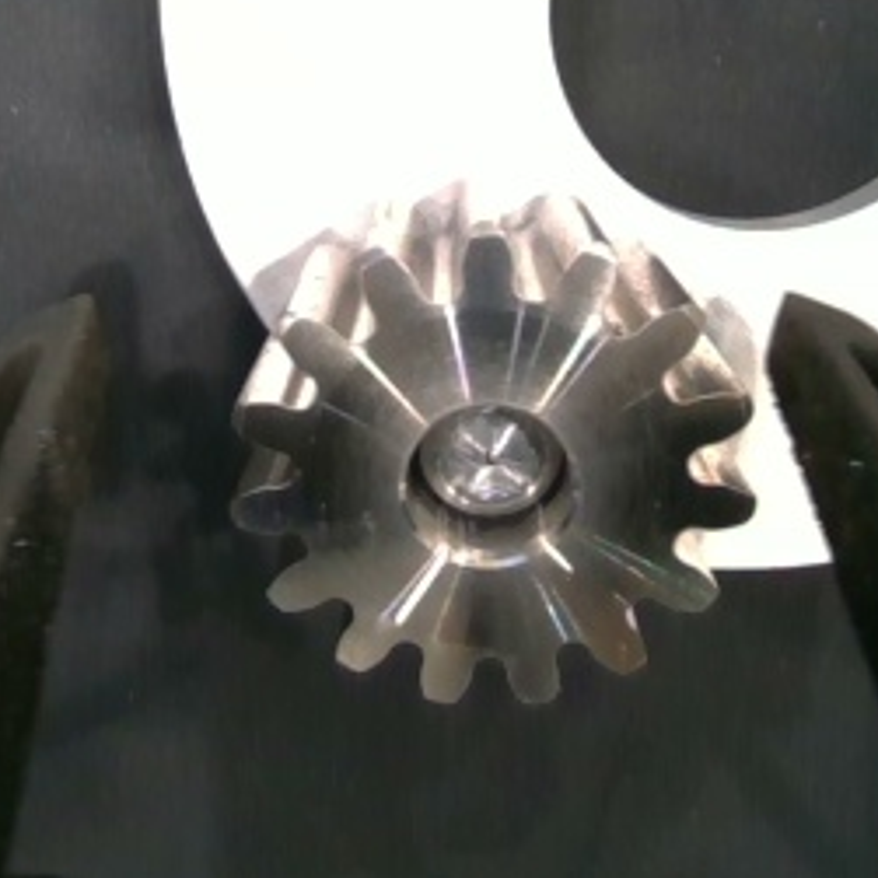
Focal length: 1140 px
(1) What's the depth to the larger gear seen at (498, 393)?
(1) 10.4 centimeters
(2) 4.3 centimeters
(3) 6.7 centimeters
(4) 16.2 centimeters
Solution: (1)
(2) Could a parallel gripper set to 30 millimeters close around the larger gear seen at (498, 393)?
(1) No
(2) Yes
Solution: (1)
